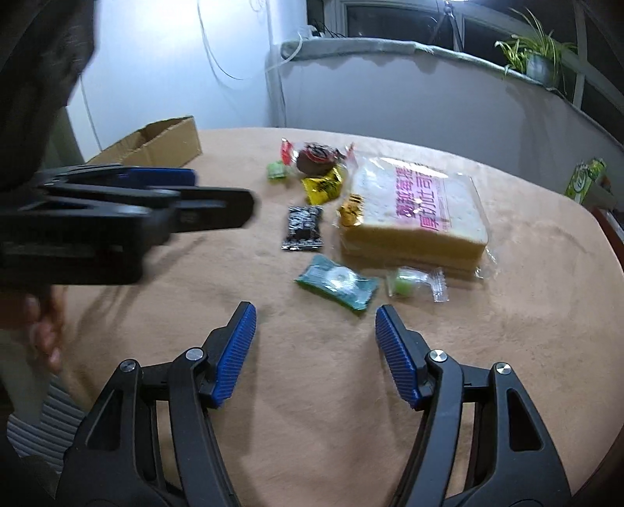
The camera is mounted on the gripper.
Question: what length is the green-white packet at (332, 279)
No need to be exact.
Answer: About 4 centimetres.

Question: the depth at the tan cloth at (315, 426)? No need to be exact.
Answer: About 9 centimetres.

